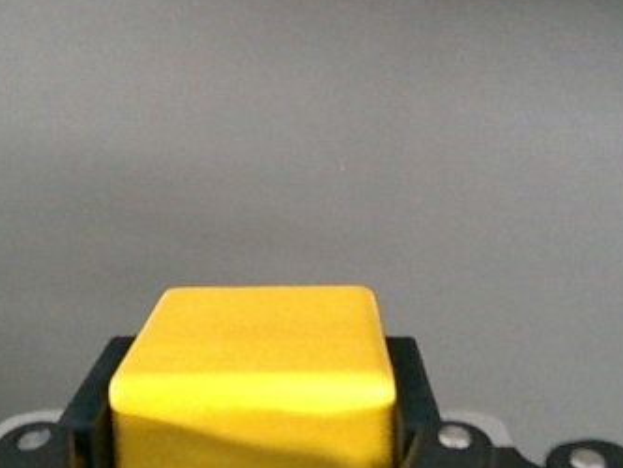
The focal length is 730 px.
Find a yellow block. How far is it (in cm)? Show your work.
Pixel: (249, 392)
Endpoints: (115, 430), (391, 430)
Apparent size = 391 - 115 = 276 px
Physical size ≈ 4.7 cm
Depth = focal length * physical size / apparent size = 730 * 4.7 / 276 = 12.4 cm
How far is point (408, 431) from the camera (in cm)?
12.2
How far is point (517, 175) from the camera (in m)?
0.50
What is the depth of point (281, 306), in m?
0.15
